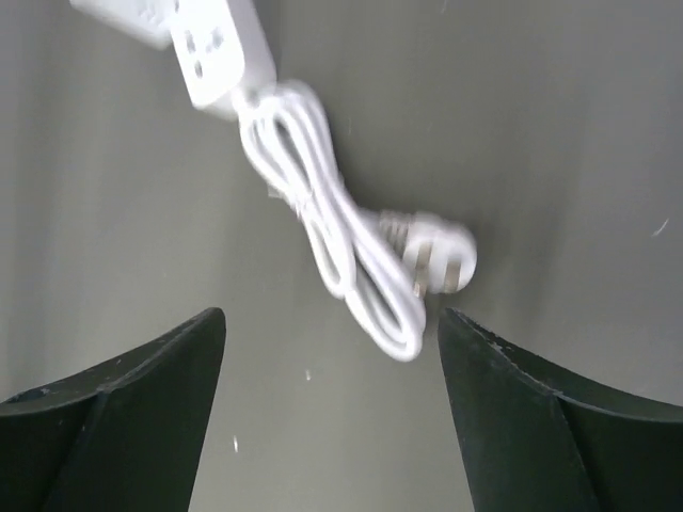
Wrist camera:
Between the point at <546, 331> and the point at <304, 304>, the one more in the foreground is the point at <546, 331>.
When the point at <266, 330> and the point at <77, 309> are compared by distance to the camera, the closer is the point at <266, 330>.
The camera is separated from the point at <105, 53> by 35.6 centimetres.
